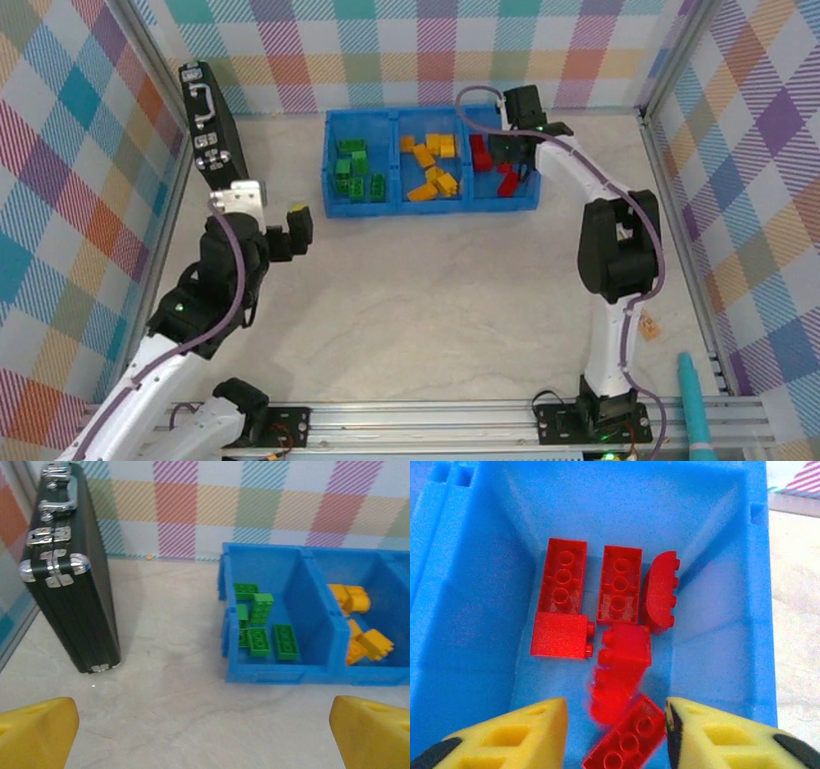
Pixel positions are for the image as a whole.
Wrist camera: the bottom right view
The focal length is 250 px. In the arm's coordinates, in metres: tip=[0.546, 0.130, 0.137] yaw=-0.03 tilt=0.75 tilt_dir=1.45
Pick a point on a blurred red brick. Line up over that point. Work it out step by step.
Blurred red brick: at (615, 693)
Going straight down, the gripper lands at: (607, 703)
Offset right in the picture ≈ 0.004 m
Offset up in the picture ≈ 0.006 m
Picture right, in the arm's axes = (cos(yaw), sin(yaw)) = (cos(-0.03), sin(-0.03)) = (1.000, -0.030)
Picture up, in the arm's axes = (-sin(yaw), cos(yaw)) = (0.030, 1.000)
Move = offset right × picture right + offset up × picture up = 0.004 × (1.000, -0.030) + 0.006 × (0.030, 1.000) = (0.004, 0.006) m
New position = tip + move = (0.546, 0.130) + (0.004, 0.006) = (0.550, 0.136) m
Length of the move = √(0.004² + 0.006²) = 0.007 m
Lined up before moving (within 0.02 m)? 0.007 < 0.02, so yes
